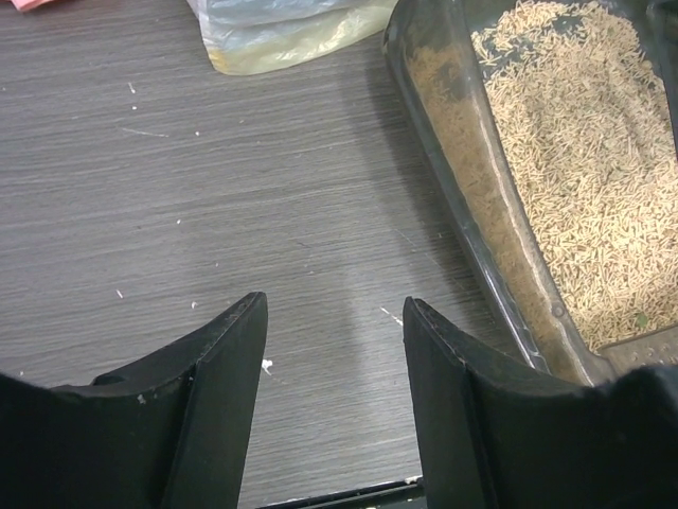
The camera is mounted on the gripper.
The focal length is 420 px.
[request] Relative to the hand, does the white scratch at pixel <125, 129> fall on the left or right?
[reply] left
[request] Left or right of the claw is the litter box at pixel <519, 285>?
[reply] right
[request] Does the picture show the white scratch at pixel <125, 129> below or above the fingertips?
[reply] above
